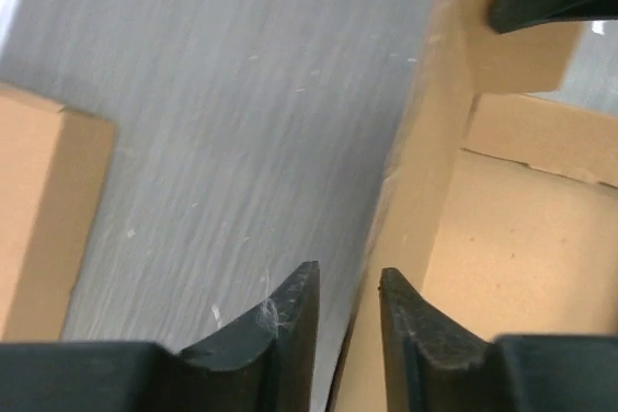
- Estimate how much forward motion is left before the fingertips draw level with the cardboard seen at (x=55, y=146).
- 20.6 cm in the pointing direction.
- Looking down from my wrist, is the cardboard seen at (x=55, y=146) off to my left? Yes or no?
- Yes
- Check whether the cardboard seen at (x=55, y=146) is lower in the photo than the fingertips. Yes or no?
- No.
